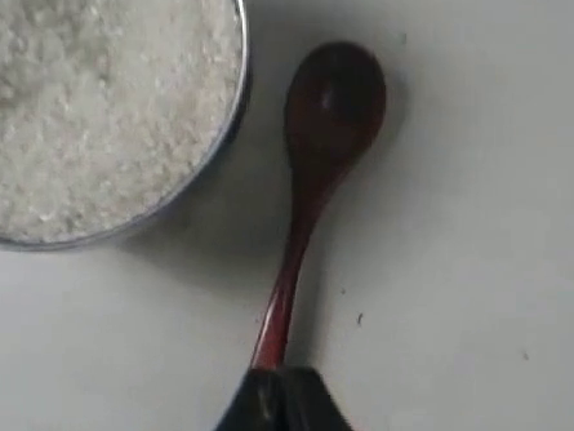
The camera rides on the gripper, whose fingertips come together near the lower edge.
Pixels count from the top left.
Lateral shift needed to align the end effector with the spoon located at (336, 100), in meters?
Right 0.021 meters
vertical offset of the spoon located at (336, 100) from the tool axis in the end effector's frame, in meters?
Up 0.038 meters
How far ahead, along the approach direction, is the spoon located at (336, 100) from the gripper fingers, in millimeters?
150 millimeters
